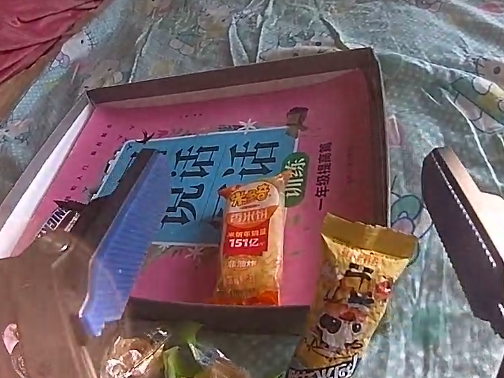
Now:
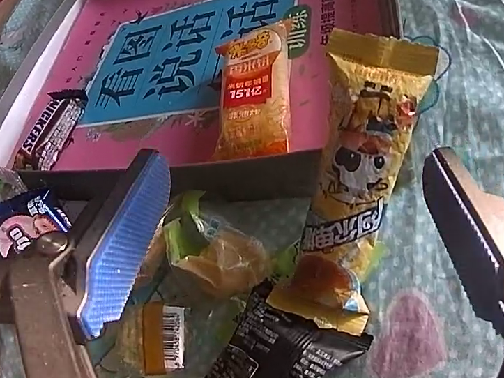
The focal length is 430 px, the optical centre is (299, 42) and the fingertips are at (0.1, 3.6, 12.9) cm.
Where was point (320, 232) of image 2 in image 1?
[302, 376]
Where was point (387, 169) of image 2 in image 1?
[363, 333]
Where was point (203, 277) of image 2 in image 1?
out of view
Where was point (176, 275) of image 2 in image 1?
out of view
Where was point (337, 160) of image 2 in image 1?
[321, 323]
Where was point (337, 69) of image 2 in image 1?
[326, 249]
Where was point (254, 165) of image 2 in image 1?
[248, 311]
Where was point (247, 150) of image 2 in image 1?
[242, 296]
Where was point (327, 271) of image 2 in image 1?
out of view
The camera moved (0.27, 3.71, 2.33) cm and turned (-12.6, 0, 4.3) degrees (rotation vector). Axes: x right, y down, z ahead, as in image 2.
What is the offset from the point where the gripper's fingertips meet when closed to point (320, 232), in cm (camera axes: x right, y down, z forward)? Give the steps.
Match in image 1: (302, 376)
Lens distortion: too large to triangulate
Estimated depth ≈ 14.2 cm
Right of the camera ≈ 0.8 cm
Down from the camera ≈ 6.8 cm
From the fingertips = (right, down, depth) - fingertips = (0.8, 6.8, 14.2) - (0.1, 3.6, 12.9) = (0.7, 3.2, 1.3) cm
Would the fingertips close on that exact spot? no
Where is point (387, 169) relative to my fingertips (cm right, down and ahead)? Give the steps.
Match in image 1: (363, 333)
Lens distortion: too large to triangulate
Estimated depth ≈ 13.9 cm
Right of the camera ≈ 3.0 cm
Down from the camera ≈ 4.3 cm
From the fingertips = (right, down, depth) - fingertips = (3.0, 4.3, 13.9) - (0.1, 3.6, 12.9) = (2.9, 0.7, 1.0) cm
Would the fingertips close on that exact spot? maybe
